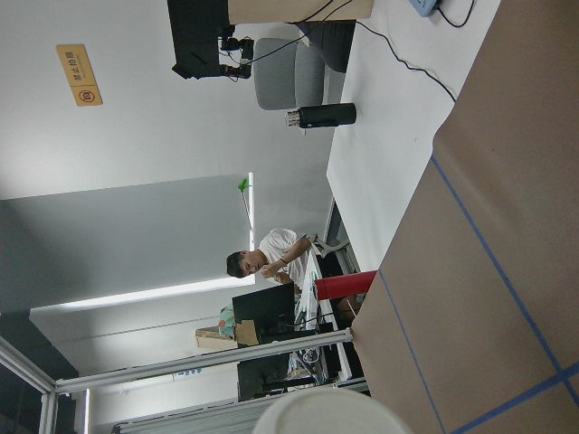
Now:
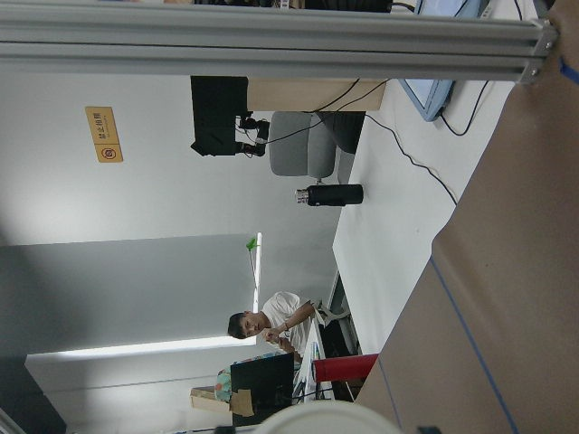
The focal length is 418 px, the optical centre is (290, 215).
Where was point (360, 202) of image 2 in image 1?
[353, 121]
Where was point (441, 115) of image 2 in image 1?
[438, 8]
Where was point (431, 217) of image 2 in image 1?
[429, 122]
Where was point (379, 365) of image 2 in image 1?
[380, 277]
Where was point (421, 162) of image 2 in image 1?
[417, 65]
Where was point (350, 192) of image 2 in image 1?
[343, 111]
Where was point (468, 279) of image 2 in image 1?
[472, 170]
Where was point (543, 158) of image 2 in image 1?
[556, 18]
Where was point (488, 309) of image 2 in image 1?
[494, 196]
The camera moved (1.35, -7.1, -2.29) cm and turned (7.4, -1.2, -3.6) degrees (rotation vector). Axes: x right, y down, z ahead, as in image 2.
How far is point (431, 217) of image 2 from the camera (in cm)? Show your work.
Same point in image 1: (429, 122)
Lens distortion: small
Without the rotation = (429, 122) rotated by (-7.4, 1.2, 3.6) degrees = (440, 186)
Parallax in y = 186 - 217 = -31 px
Pixels from centre = 186 - 215 = -29 px
Depth = (focal length * move down - pixels from centre * move ahead) / parallax = (418 * (-7.1) - (-29) * (-2.29)) / (-31) = (-2967.8 - 66.41) / (-31) = -3034.21 / (-31) = 97.9 cm
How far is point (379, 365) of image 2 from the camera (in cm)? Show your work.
Same point in image 1: (380, 277)
Lens distortion: small
Without the rotation = (380, 277) rotated by (-7.4, 1.2, 3.6) degrees = (386, 340)
Parallax in y = 340 - 365 = -25 px
Pixels from centre = 340 - 215 = 125 px
Depth = (focal length * move down - pixels from centre * move ahead) / parallax = (418 * (-7.1) - 125 * (-2.29)) / (-25) = (-2967.8 - (-286.25)) / (-25) = -2681.55 / (-25) = 107.3 cm
